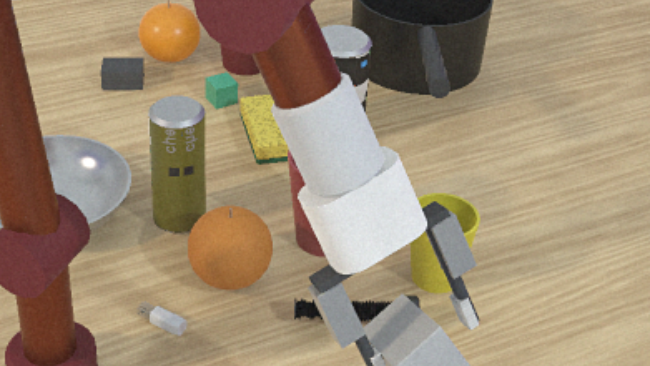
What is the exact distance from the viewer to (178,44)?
1.29 m

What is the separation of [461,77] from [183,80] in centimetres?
33.5

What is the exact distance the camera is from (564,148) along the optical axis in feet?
4.03

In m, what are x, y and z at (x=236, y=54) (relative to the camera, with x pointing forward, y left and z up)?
(1.295, 0.106, 0.155)

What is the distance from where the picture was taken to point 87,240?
0.85 meters

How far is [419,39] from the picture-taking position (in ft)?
4.01

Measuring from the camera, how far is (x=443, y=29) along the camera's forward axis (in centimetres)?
124.8

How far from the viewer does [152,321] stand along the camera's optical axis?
971 mm

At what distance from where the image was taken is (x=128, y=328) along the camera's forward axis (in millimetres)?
970

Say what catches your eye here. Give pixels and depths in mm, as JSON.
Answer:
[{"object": "block", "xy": [122, 74], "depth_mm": 1262}, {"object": "plug", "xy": [162, 318], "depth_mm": 964}]

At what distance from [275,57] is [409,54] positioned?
67.0 centimetres

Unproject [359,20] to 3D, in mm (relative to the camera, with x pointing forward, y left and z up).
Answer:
(1295, -42, 195)

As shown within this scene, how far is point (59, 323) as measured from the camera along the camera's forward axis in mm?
860
